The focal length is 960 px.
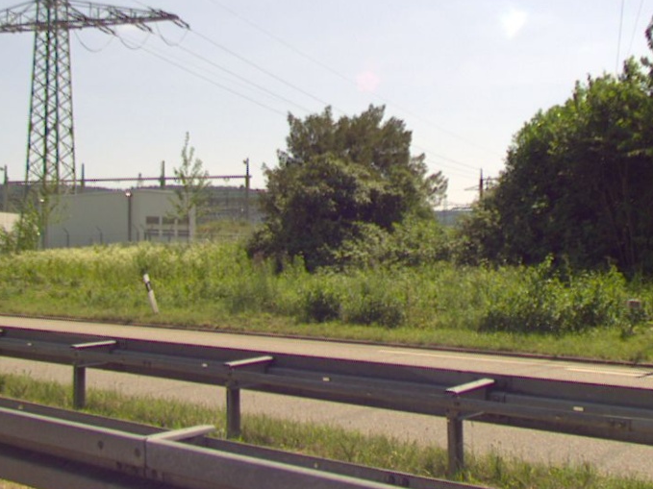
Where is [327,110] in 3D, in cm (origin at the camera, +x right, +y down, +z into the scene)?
(1, -489, 3608)

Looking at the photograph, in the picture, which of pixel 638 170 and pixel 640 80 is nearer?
pixel 640 80

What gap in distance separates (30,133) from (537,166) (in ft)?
149

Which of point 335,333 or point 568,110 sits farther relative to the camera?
point 568,110

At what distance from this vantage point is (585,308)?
57.6 ft

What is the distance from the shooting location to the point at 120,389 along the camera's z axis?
36.2 feet

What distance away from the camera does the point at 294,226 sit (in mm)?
31071

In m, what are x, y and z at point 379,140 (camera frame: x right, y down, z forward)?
(1.92, -3.73, 35.33)

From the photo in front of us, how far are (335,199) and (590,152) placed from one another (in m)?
8.61

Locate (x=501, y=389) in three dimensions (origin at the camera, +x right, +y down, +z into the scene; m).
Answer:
(2.12, 1.71, 11.77)

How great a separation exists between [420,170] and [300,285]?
13.4 meters

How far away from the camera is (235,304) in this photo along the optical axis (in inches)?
906

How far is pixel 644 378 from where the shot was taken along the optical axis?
13517mm

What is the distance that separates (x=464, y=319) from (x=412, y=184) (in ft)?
44.5

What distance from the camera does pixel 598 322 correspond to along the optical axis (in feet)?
57.4

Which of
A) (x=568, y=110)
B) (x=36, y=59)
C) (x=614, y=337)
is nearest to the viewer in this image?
(x=614, y=337)

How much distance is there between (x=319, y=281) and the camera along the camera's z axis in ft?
84.9

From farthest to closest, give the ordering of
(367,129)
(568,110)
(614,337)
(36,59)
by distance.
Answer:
(36,59), (367,129), (568,110), (614,337)

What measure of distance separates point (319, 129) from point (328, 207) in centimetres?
615

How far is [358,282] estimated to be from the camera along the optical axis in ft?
78.7

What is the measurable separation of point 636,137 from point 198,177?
62.1 feet

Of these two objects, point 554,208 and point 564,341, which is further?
point 554,208

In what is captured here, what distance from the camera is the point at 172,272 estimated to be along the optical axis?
32225mm
